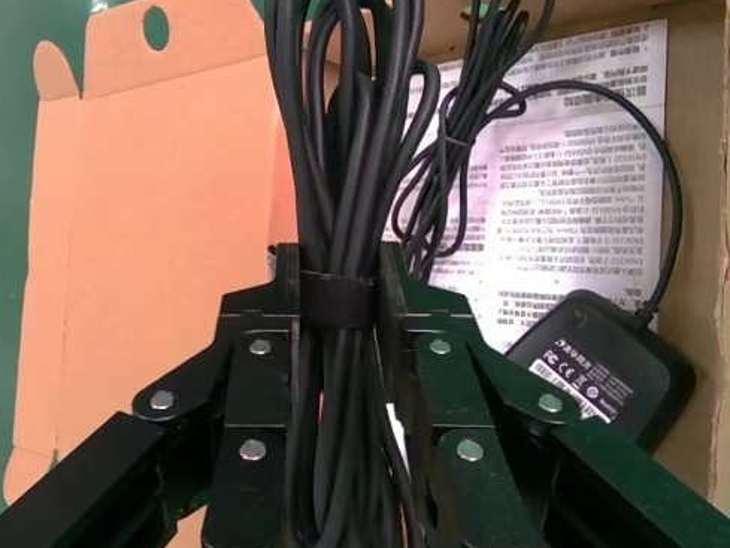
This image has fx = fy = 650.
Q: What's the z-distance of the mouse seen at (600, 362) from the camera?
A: The distance from the camera to the mouse seen at (600, 362) is 22.0 centimeters.
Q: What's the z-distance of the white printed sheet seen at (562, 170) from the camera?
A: The distance from the camera to the white printed sheet seen at (562, 170) is 25.2 centimeters.
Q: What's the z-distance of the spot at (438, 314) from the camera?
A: The distance from the camera to the spot at (438, 314) is 13.6 centimeters.
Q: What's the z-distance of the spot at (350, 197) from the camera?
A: The distance from the camera to the spot at (350, 197) is 15.4 centimeters.
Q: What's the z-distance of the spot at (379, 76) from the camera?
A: The distance from the camera to the spot at (379, 76) is 15.6 centimeters.
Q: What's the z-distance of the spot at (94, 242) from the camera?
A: The distance from the camera to the spot at (94, 242) is 37.7 centimeters.
